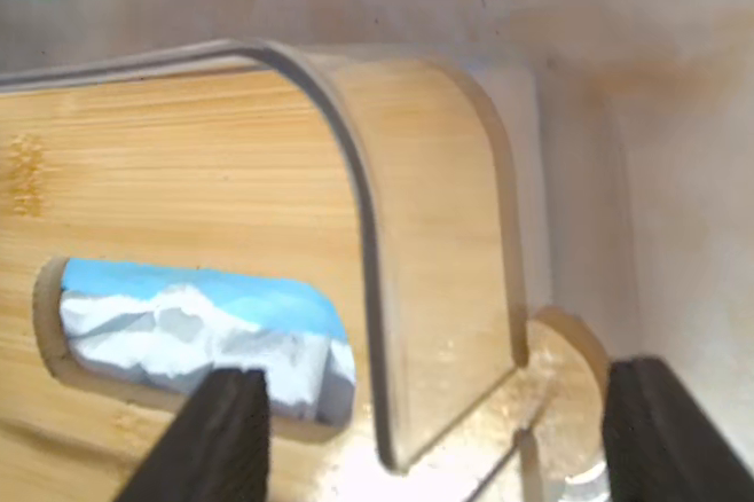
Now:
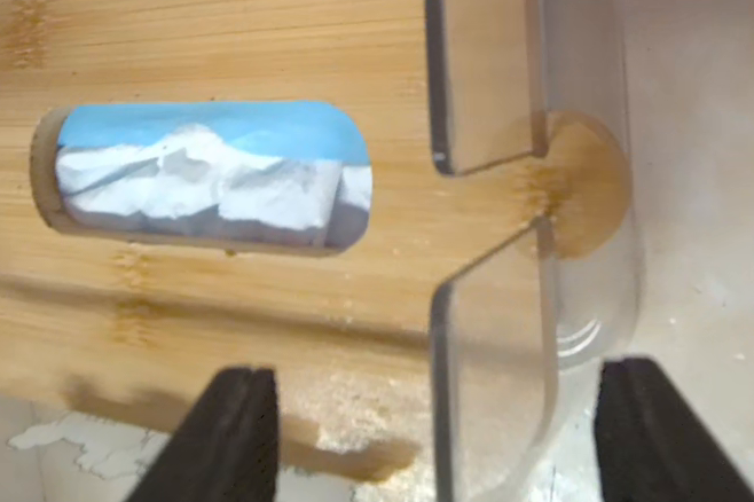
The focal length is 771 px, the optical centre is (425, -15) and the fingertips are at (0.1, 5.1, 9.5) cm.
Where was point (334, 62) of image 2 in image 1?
[311, 243]
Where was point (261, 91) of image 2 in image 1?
[245, 263]
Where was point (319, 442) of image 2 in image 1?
out of view
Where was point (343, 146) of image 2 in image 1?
[328, 322]
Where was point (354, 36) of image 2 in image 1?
[329, 217]
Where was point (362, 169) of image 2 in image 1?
[347, 350]
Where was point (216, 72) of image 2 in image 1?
[200, 240]
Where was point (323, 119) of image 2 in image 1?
[306, 297]
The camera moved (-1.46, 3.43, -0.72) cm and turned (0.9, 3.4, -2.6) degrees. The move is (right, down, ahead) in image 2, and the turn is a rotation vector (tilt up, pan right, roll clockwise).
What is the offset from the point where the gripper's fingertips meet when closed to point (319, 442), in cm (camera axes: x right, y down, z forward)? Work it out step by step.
Match in image 1: out of view, so can't triangulate
Depth by eye ≈ 15.6 cm
Right of the camera ≈ -2.2 cm
Down from the camera ≈ 8.7 cm
Offset = (right, down, depth) - fingertips = (-2.2, 8.7, 15.6) - (0.1, 5.1, 9.5) = (-2.3, 3.6, 6.1) cm
If I closed now, would that point be between the fingertips? no
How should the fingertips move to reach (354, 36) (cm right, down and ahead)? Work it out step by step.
Match in image 1: (329, 217)
Lens distortion: small
Corrected for the turn = (329, 217) rotated by (-0.9, -3.4, 2.6) degrees = (271, 227)
Parallax in y = 227 - 36 = 191 px
Pixels from centre = 227 - (-15) = 242 px
Depth = (focal length × move down - pixels from centre × move ahead) / parallax = (771 × 3.43 - 242 × (-0.72)) / 191 = (2644.53 - (-174.24)) / 191 = 2818.77 / 191 = 14.8 cm
Right of the camera = (x - centre x) × depth / focal length = (354 - 425) × 14.8 / 771 = -1.4 cm
Down from the camera = (y - centre y) × depth / focal length = (36 - (-15)) × 14.8 / 771 = 1.0 cm
Offset = (right, down, depth) - fingertips = (-1.4, 1.0, 14.8) - (0.1, 5.1, 9.5) = (-1.5, -4.1, 5.3) cm
If I closed now, would that point be between the fingertips? no
